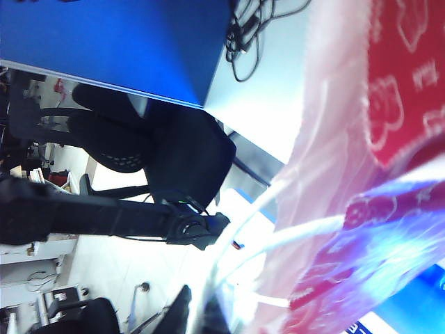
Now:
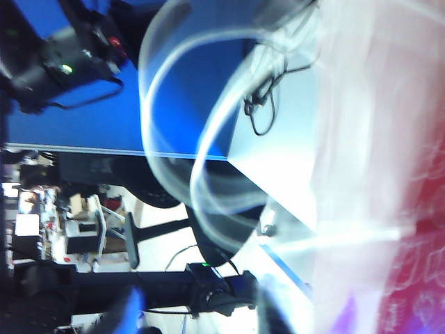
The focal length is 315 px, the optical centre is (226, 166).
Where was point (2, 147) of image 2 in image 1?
out of view
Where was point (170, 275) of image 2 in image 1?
[148, 206]
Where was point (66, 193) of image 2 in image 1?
[6, 165]
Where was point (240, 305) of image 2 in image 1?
[212, 243]
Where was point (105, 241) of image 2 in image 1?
hidden
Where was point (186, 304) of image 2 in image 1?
[162, 236]
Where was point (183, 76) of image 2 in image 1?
[168, 10]
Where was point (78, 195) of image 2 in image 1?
[19, 167]
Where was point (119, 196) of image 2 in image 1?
[65, 171]
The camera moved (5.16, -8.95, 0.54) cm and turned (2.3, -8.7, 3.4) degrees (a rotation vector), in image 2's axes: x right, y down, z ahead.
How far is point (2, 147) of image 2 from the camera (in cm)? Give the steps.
In image 1: out of view, so can't triangulate
Depth ≈ 33.6 cm
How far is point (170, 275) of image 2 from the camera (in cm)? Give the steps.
In image 1: (148, 206)
Lens distortion: small
Corrected for the turn = (148, 206) rotated by (-2.3, 8.7, -3.4) degrees = (200, 221)
Shift in y = 221 - 275 = -54 px
Pixels from centre = 221 - 166 = 55 px
Depth = (focal length * move down - pixels from centre * move ahead) / shift = (315 * (-8.95) - 55 * 0.54) / (-54) = (-2819.25 - 29.7) / (-54) = -2848.95 / (-54) = 52.8 cm
